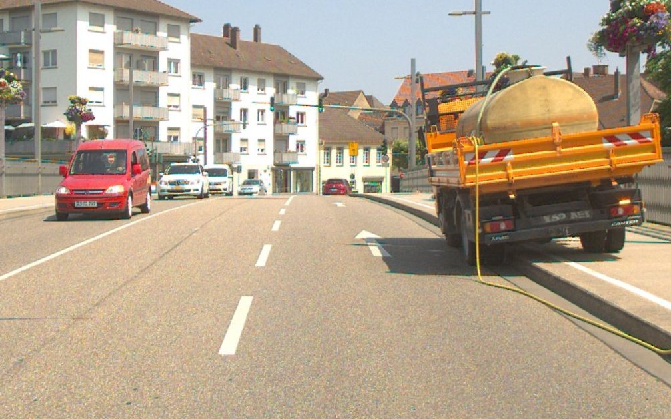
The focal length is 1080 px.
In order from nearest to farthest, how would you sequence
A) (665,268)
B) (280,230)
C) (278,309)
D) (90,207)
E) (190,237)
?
(278,309)
(665,268)
(190,237)
(280,230)
(90,207)

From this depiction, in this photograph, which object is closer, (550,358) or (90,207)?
(550,358)

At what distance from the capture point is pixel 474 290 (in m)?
11.7

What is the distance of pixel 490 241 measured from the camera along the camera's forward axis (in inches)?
522

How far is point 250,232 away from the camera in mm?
19039

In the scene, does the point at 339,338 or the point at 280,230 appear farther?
the point at 280,230

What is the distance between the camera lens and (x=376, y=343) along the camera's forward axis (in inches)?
330

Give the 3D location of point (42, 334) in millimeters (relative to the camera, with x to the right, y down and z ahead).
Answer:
(-2330, 946, 8509)

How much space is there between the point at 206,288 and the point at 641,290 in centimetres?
435

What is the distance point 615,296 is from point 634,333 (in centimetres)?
110

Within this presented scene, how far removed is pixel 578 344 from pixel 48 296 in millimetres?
5298

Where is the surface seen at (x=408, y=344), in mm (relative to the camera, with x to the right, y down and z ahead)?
(550, 980, 8356)

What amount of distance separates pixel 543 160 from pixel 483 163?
0.71 meters

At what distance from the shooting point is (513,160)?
1292 centimetres

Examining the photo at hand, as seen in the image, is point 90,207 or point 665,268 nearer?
point 665,268

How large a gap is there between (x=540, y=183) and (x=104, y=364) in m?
7.37

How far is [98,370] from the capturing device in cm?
719

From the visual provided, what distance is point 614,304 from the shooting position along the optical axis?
32.5ft

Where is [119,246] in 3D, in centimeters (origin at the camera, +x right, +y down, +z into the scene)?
(-332, 54, 1646)

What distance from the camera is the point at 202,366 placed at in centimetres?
729

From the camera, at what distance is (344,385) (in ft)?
22.6

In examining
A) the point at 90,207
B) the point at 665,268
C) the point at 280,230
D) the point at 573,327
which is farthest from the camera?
the point at 90,207

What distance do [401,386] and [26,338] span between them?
3.14 metres
